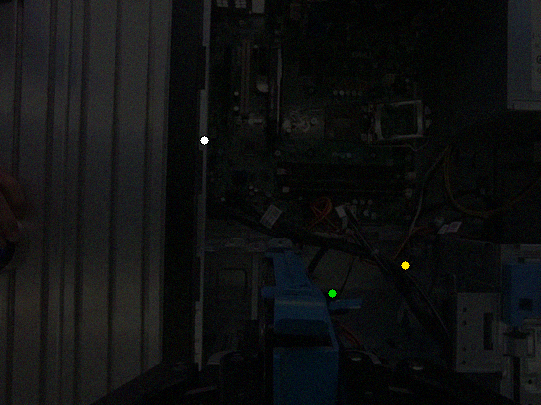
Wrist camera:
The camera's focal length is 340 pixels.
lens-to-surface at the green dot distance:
41 centimetres
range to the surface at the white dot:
24 centimetres
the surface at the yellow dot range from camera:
37 centimetres
